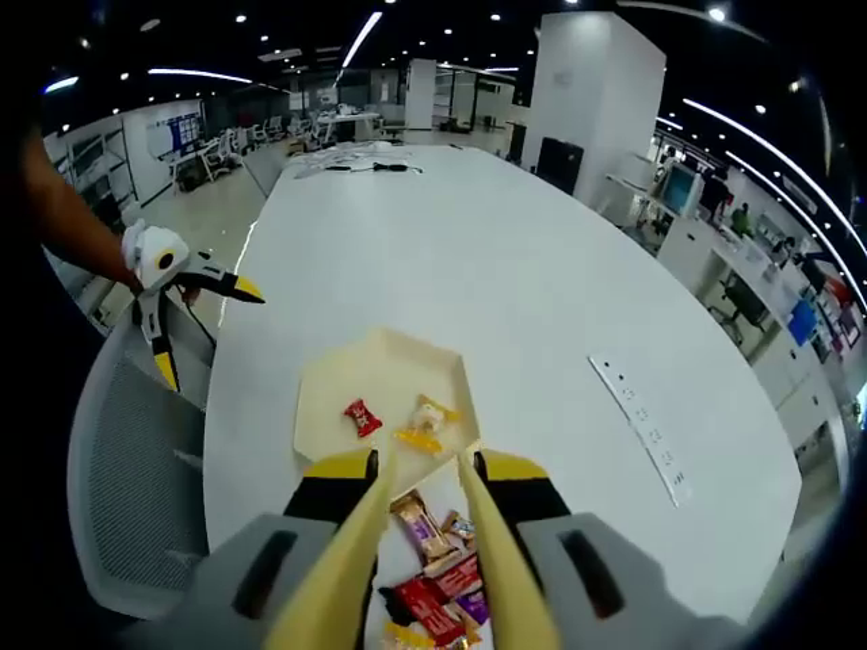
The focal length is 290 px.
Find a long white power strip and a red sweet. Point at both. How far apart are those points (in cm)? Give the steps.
Long white power strip: at (612, 375), depth ≈ 38.7 cm
Red sweet: at (366, 420), depth ≈ 30.5 cm
Gap in the image plane ≈ 36.8 cm
Depth gap = 38.7 - 30.5 = 8.2 cm
Straight-line distance = √(gap in the image plane² + depth gap²) = √(36.8² + 8.2²) = 37.7 cm
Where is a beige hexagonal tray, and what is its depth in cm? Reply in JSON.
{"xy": [384, 369], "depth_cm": 37.1}
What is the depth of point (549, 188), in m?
1.069
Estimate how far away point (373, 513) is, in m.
0.068
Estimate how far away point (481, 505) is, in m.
0.068
